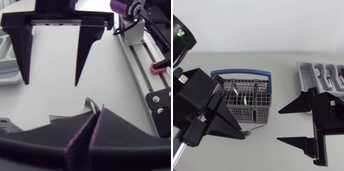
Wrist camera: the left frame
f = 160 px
Q1. Give me the range from the camera to the surface at [100, 23]. (Unit: centimetres) No need to be exact. Use a full sentence.
A1. Relative to the camera, the surface at [100, 23] sits at a depth of 19 centimetres.

Q2. Can you tell how far the surface at [46, 114] is from the camera, in centimetres? No need to be exact. Use a full sentence.
A2. The camera sees the surface at [46, 114] at a depth of 40 centimetres.

Q3. depth check: the surface at [126, 155] vs the surface at [81, 84], which is farther
Use a full sentence.
A3. In terms of distance to the camera, between the surface at [126, 155] and the surface at [81, 84] the larger belongs to the surface at [81, 84].

